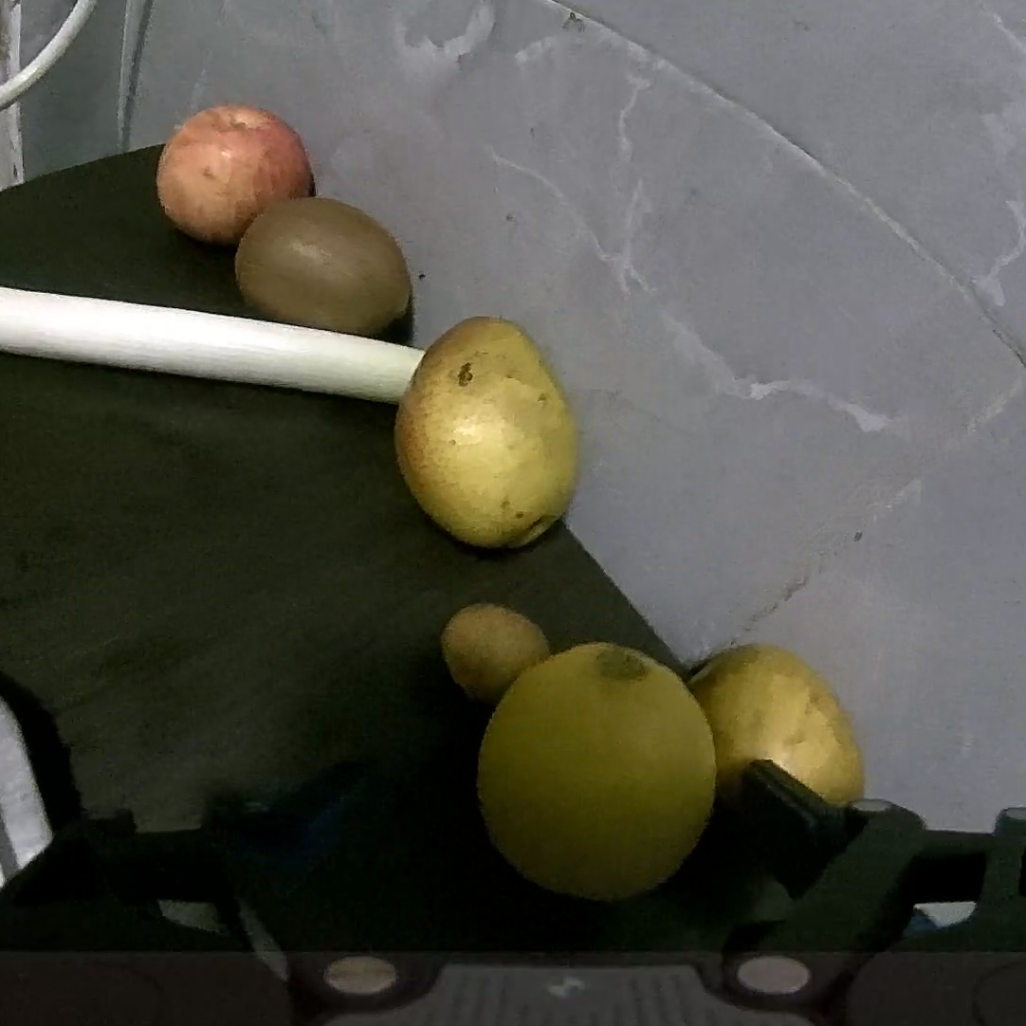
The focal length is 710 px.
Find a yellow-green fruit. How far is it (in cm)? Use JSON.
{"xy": [595, 775], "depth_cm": 13.2}
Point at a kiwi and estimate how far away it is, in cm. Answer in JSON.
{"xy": [315, 262], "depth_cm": 20.4}
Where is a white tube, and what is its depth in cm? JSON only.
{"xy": [20, 321], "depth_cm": 16.6}
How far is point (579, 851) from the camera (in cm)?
13.3
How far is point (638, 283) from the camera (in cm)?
18.3
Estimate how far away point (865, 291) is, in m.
0.143
